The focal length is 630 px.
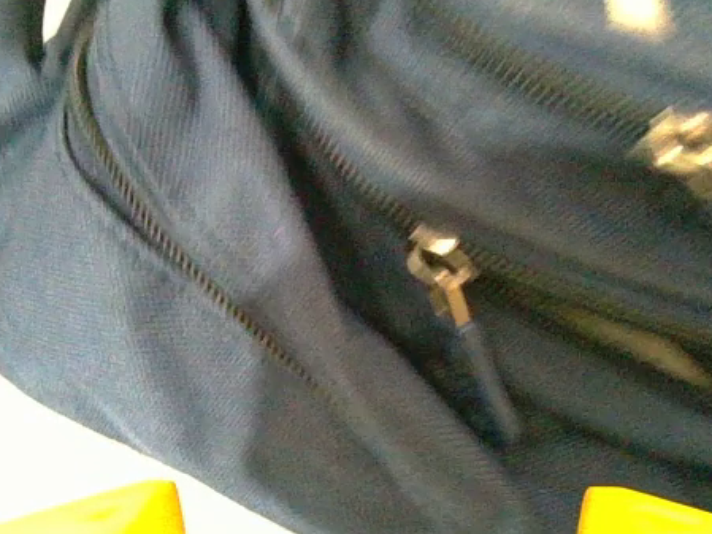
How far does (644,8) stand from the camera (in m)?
0.098

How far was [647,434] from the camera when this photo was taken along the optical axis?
117 mm

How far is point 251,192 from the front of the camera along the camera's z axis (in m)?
0.104

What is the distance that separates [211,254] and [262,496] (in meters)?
0.045

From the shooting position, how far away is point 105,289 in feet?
0.380

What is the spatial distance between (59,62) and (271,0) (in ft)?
0.192

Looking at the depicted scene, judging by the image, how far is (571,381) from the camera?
0.117m

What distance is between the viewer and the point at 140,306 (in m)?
0.114

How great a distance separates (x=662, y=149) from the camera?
3.78 inches

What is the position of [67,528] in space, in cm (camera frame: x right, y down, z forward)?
(-3.5, 3.2, 7.6)

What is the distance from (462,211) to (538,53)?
0.089ft

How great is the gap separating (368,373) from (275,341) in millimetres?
17

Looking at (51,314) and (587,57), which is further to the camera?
(51,314)

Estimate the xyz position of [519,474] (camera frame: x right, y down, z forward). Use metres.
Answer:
(0.032, 0.041, 0.120)

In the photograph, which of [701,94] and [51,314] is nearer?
[701,94]

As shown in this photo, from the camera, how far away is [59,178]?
117 millimetres

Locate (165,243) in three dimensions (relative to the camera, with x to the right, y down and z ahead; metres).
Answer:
(-0.033, -0.004, 0.109)

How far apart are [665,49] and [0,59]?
134 millimetres

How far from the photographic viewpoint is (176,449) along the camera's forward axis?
0.379ft

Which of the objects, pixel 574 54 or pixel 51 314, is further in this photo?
pixel 51 314

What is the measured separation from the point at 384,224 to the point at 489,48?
0.113 feet
